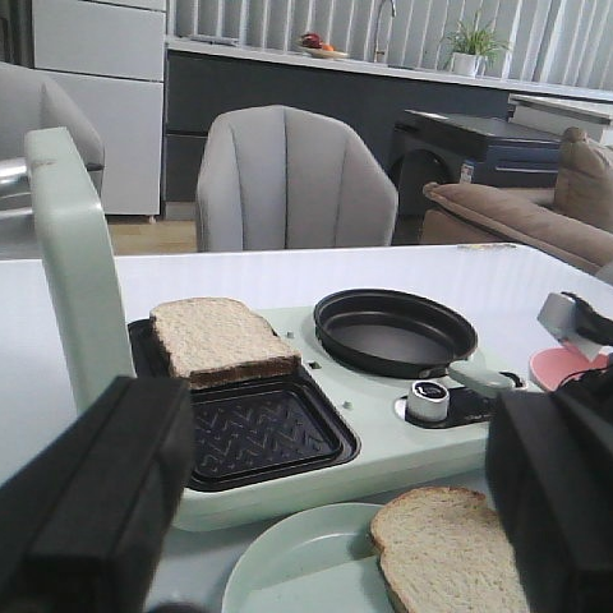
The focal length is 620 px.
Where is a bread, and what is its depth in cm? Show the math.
Pixel: (217, 344)
Opposite edges: (162, 349), (273, 330)
Size in pixels = sqrt((273 - 162)^2 + (349 - 330)^2) = 113 px
Physical size: about 10.1 cm
Depth = focal length * physical size / size in pixels = 620 * 10.1 / 113 = 55.4 cm
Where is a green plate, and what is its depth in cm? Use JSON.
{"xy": [313, 562], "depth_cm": 42.5}
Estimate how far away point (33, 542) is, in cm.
6.9
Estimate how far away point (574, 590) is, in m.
0.07
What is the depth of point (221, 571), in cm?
41.1
